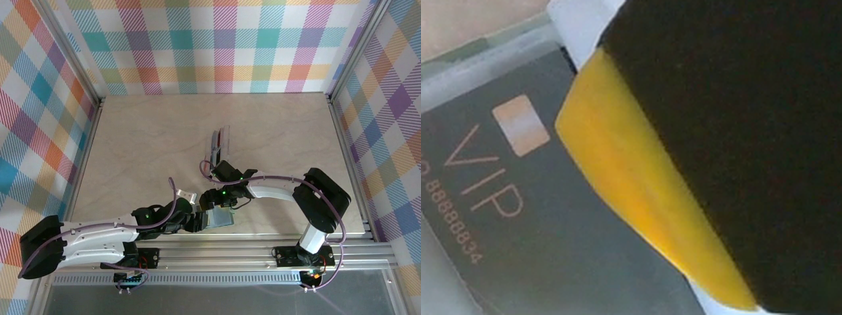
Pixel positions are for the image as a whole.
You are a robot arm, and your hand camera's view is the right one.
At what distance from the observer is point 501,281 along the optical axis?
0.405ft

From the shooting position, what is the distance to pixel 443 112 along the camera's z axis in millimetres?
122

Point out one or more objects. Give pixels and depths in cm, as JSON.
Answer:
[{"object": "dark grey card marked VIP", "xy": [552, 301], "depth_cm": 12.7}]

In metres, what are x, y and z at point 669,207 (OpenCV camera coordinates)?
(0.004, 0.006, 0.070)

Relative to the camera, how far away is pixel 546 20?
143 millimetres

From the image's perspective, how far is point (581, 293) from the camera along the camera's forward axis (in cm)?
13.0

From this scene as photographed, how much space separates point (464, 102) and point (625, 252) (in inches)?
1.82

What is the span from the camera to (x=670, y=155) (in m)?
0.067

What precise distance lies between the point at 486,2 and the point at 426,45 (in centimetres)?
1.7

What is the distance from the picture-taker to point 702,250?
0.233ft

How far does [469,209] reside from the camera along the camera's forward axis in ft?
0.400

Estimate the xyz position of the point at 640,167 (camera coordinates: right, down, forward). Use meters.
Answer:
(0.001, 0.001, 0.069)

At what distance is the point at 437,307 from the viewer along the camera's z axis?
4.71 inches

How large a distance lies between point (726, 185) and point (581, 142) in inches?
1.00
